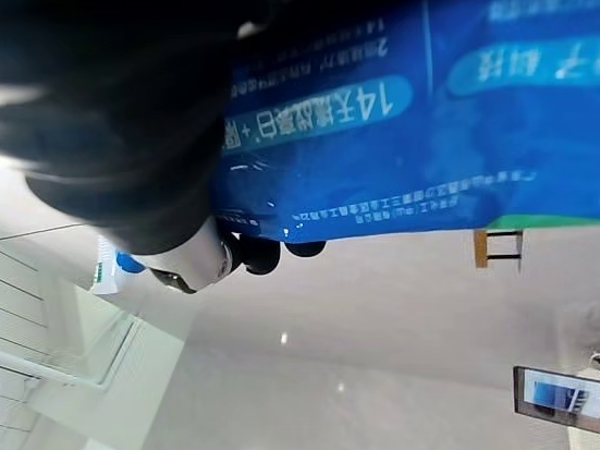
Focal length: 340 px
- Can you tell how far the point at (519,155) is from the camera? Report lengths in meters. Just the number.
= 0.086
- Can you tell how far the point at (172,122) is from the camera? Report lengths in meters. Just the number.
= 0.065
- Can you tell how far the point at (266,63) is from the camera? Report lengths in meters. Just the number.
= 0.085
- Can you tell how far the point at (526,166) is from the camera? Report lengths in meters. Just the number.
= 0.089
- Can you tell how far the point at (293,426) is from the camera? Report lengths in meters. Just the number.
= 1.476
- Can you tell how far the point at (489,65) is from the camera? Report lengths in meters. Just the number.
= 0.078
